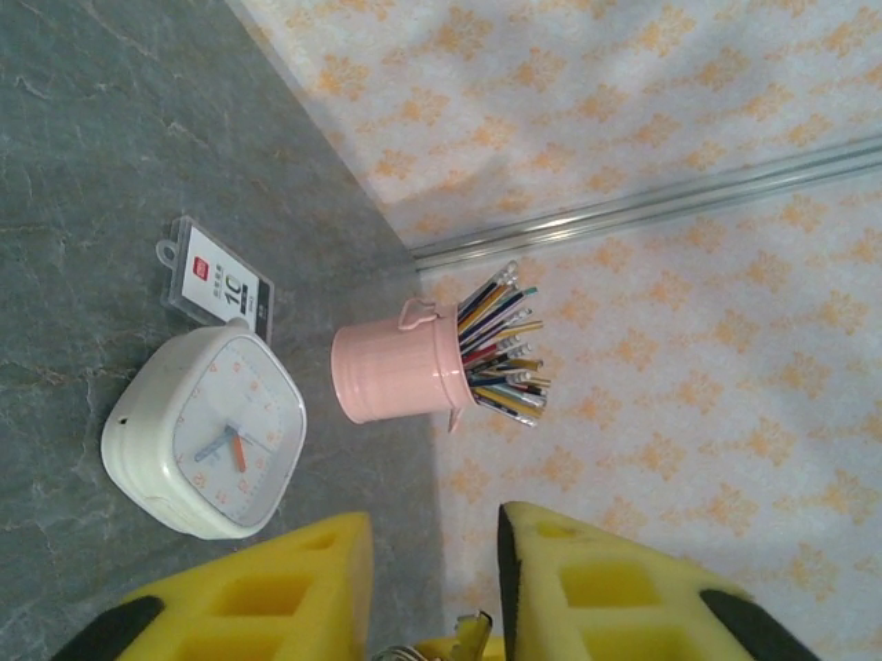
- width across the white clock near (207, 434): 9.5 cm
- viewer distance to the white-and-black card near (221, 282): 32.5 cm
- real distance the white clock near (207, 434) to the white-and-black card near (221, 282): 10.6 cm
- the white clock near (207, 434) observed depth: 25.6 cm
